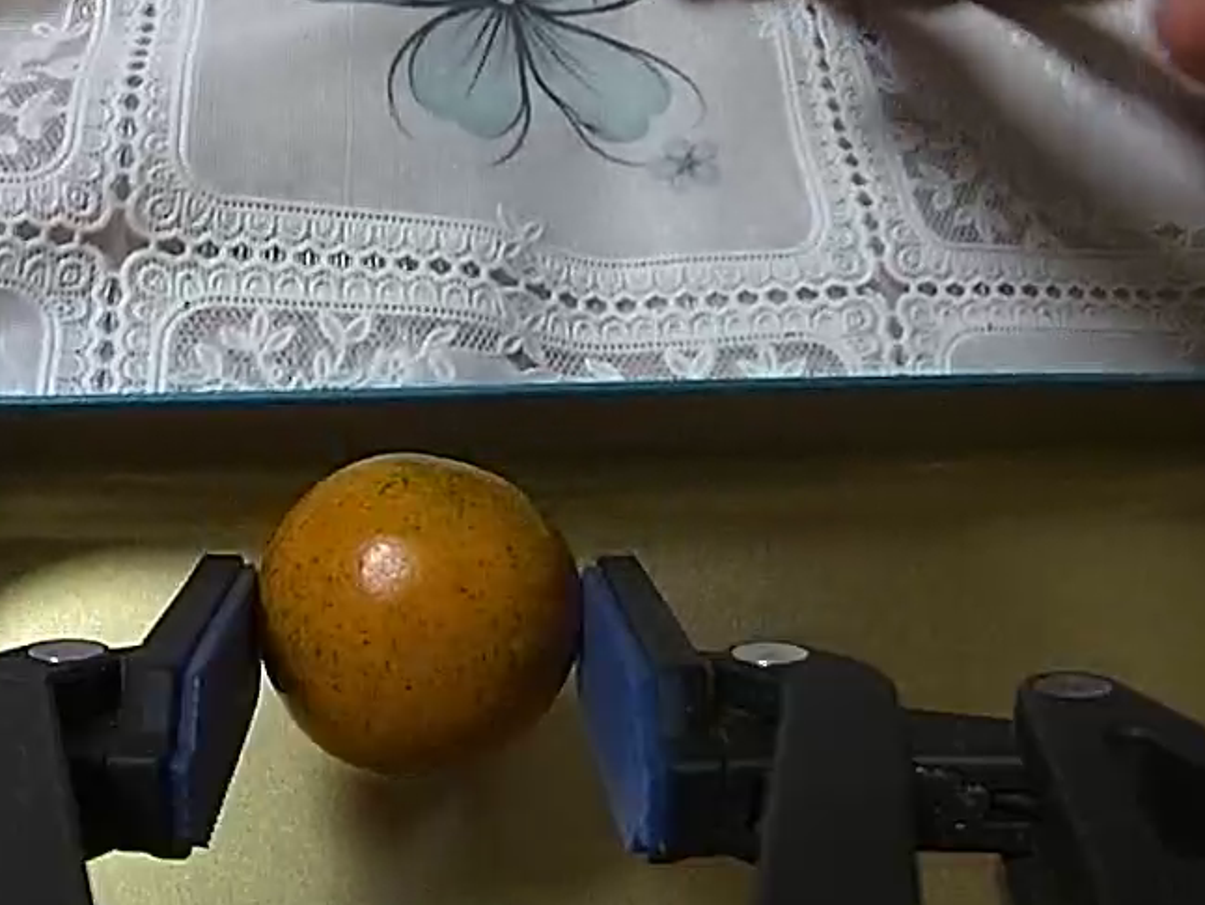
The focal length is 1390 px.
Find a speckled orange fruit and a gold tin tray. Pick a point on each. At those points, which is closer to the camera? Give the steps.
Speckled orange fruit: at (420, 611), depth ~ 13.5 cm
Gold tin tray: at (786, 465), depth ~ 21.3 cm
Depths: 13.5 < 21.3
Answer: speckled orange fruit
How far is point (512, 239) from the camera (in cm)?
23.4
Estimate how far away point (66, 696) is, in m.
0.102
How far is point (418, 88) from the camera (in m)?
0.240
